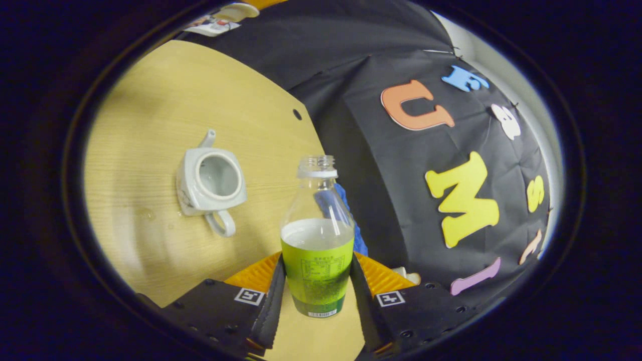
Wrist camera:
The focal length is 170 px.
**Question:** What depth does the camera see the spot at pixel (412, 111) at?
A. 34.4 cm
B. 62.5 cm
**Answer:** B

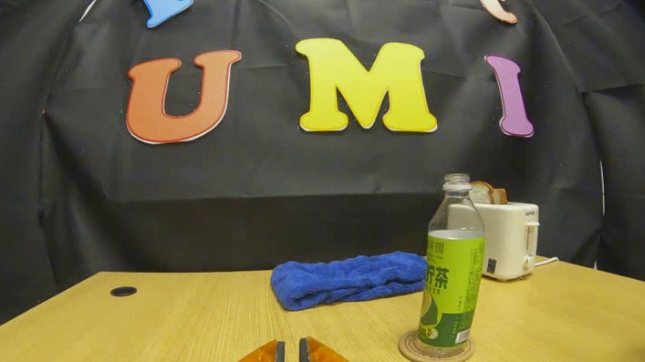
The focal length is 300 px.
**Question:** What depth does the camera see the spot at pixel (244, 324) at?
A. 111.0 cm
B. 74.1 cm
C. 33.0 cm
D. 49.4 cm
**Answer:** C

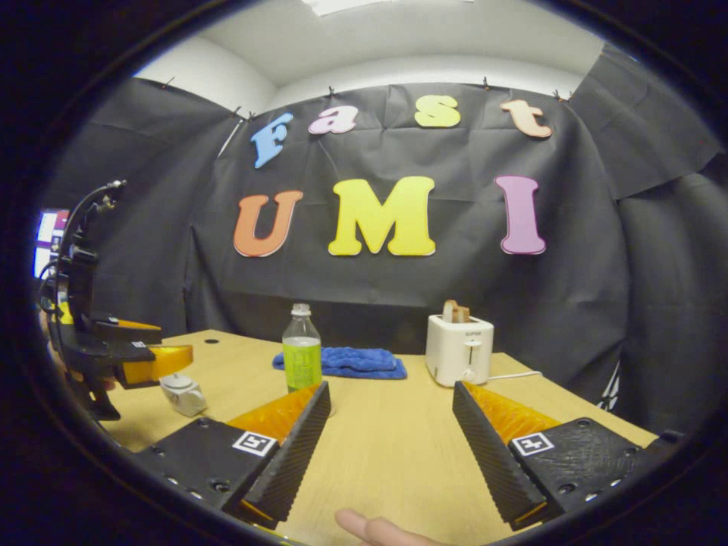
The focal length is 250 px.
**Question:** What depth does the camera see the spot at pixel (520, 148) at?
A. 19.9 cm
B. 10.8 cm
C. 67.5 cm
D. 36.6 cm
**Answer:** C

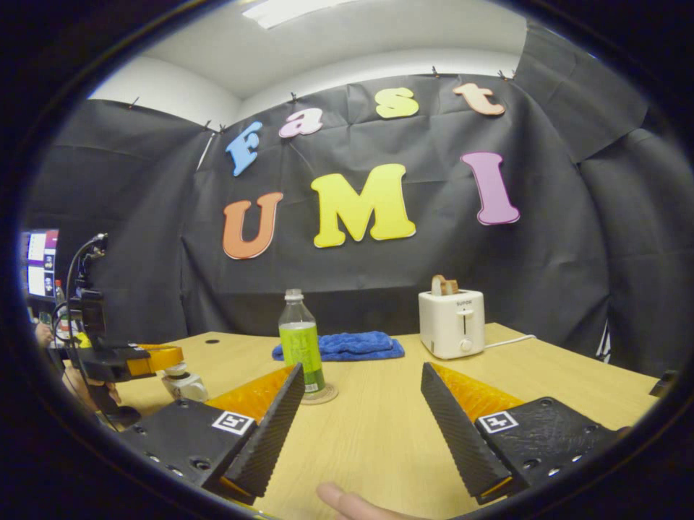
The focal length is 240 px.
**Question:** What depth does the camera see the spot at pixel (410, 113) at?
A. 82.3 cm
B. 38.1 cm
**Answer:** A

